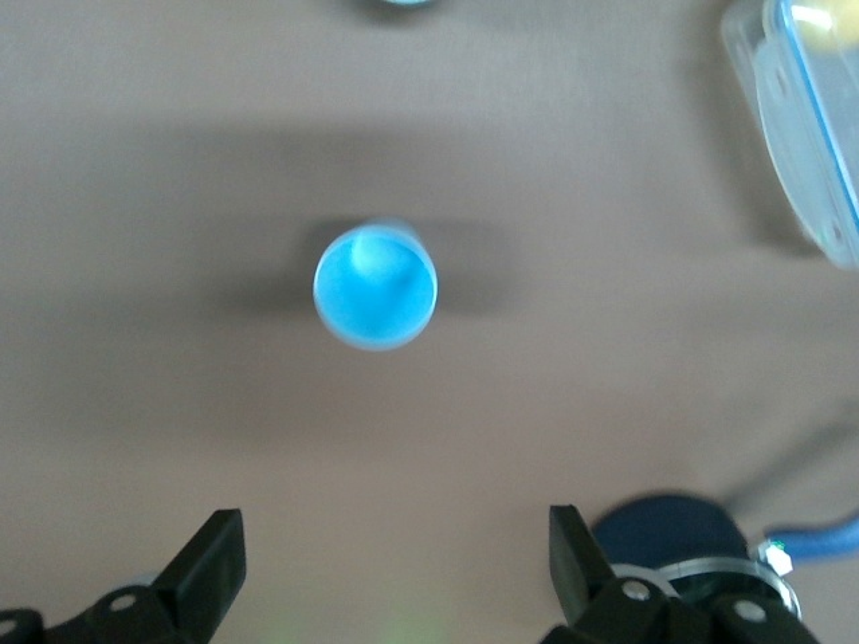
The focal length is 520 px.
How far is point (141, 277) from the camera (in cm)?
40.8
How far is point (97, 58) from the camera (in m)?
0.347
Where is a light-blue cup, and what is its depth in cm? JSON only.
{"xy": [373, 282], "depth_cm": 39.8}
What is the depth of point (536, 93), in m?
0.355
